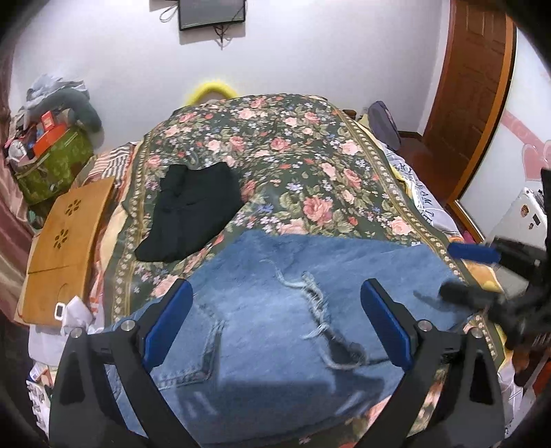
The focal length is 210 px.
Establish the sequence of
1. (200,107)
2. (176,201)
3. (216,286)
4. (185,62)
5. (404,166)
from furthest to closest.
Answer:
(185,62) > (200,107) > (404,166) > (176,201) > (216,286)

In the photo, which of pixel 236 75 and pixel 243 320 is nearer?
pixel 243 320

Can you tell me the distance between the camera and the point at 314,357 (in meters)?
0.161

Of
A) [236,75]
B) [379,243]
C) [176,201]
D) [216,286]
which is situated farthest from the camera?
[236,75]

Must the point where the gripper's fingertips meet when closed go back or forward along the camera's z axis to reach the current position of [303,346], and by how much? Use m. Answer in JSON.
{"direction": "forward", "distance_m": 0.040}

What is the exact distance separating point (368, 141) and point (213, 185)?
0.438 meters

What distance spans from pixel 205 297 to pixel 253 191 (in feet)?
0.713

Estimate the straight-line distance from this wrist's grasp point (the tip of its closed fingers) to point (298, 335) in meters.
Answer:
0.090

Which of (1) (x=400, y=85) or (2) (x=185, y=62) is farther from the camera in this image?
(1) (x=400, y=85)

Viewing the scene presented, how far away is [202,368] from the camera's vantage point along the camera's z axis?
0.490 ft

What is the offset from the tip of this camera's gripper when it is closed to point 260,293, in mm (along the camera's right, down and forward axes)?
(-17, 41, 87)

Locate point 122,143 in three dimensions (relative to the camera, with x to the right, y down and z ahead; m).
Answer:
(-1.134, -0.584, 1.173)

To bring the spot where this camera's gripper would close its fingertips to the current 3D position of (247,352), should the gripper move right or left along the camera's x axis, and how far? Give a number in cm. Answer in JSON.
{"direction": "left", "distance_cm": 2.7}

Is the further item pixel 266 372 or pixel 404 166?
pixel 404 166

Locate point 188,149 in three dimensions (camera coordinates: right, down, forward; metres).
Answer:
(-0.259, -0.214, 0.556)

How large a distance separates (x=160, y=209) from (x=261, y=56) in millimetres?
1233

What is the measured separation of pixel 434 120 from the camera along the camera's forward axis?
1543 millimetres

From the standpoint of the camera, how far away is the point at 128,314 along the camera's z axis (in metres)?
0.270

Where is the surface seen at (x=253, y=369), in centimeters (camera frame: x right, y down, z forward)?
(-2.0, 12.8, 15.2)

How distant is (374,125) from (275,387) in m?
1.772

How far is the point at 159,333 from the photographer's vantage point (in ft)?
0.219

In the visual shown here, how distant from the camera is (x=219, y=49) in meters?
0.947

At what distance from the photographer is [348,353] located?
16.1 cm

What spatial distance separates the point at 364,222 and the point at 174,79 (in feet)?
4.494

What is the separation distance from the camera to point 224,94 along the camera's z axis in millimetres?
1186

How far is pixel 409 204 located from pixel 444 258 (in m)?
0.173

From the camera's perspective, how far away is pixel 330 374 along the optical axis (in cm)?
14.6
